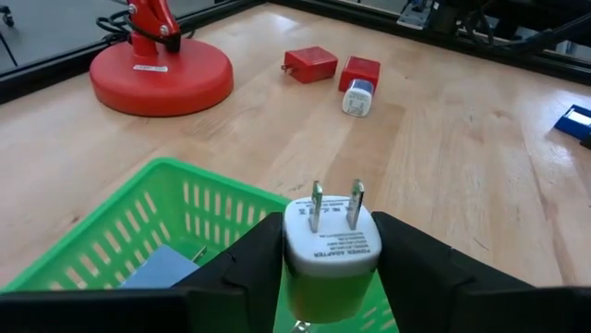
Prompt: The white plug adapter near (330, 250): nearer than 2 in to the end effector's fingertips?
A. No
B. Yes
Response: B. Yes

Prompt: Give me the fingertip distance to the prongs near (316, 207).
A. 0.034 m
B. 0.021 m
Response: B. 0.021 m

